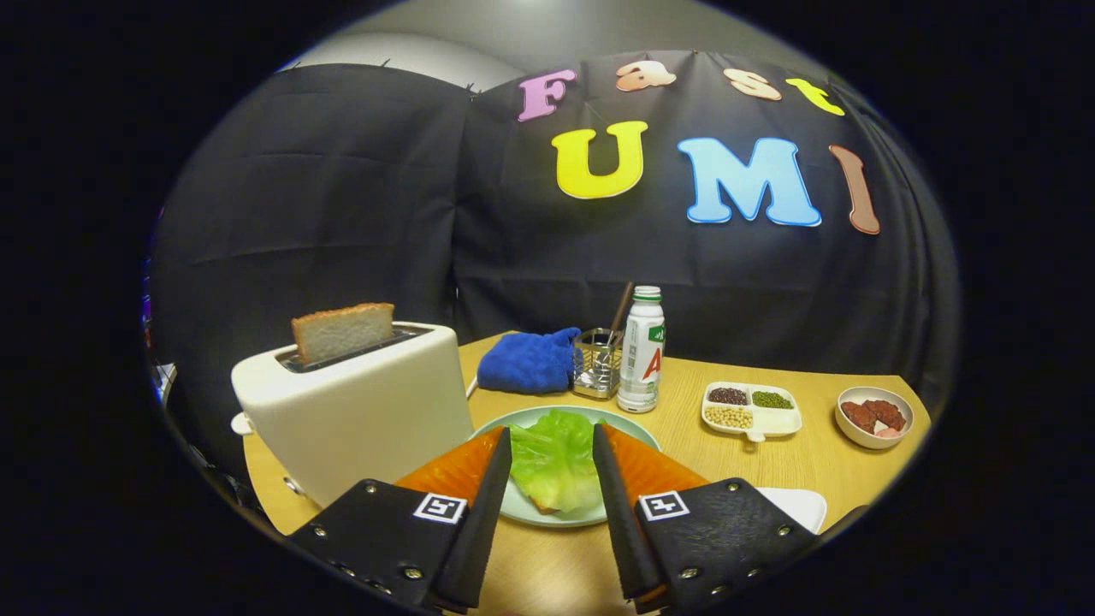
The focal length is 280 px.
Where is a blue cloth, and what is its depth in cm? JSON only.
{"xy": [526, 366], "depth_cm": 46.9}
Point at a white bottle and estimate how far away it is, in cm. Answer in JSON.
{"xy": [644, 334], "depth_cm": 36.6}
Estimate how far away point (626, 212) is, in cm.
68.7
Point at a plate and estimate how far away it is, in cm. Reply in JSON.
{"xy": [518, 510], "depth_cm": 19.0}
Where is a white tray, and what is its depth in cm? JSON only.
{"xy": [777, 422], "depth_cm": 27.2}
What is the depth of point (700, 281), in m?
0.621
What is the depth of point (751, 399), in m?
0.346
